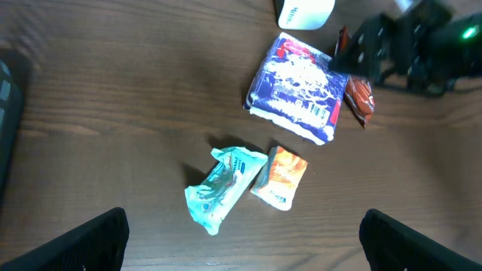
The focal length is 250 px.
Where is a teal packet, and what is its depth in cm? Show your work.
Pixel: (213, 196)
Opposite edges: (194, 220), (244, 148)
Size in pixels = √((244 - 194)² + (220 - 148)²) = 88 px
True size ≈ 10.8 cm
Distance from the camera = focal length × true size / size in pixels = 250 × 10.8 / 88 = 30.7 cm
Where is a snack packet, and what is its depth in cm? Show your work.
Pixel: (275, 187)
Opposite edges: (268, 203), (293, 154)
Size in pixels = √((293 - 268)² + (203 - 154)²) = 55 px
True size ≈ 7.3 cm
Distance from the camera = focal length × true size / size in pixels = 250 × 7.3 / 55 = 33.2 cm
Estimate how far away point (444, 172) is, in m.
0.423
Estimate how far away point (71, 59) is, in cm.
33.8
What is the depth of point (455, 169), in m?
0.429
